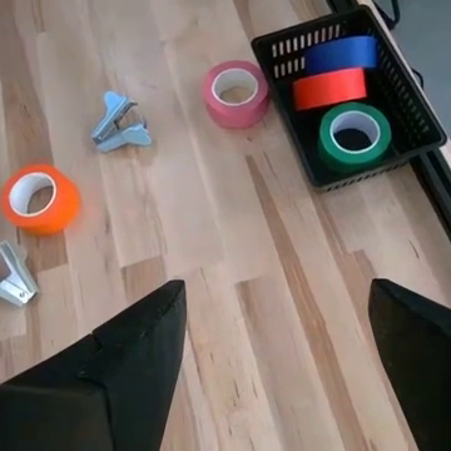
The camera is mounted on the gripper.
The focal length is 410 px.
Operator: Which border of the image, left or right, is nearer to the black basket located at (x=395, y=95)?
Robot: right
Operator: To get the black basket located at (x=395, y=95) out of the picture by the longest sideways route, do I slide it right or left?
Robot: left
Operator: Would light from a torch held at the pink tape roll located at (x=233, y=74) have to travel left or right across the picture to reach the orange tape roll located at (x=35, y=177)?
Robot: left
Operator: If this photo were rotated 180 degrees, would the orange tape roll located at (x=35, y=177) end up to the right or left of the pink tape roll located at (x=233, y=74)?
Robot: right
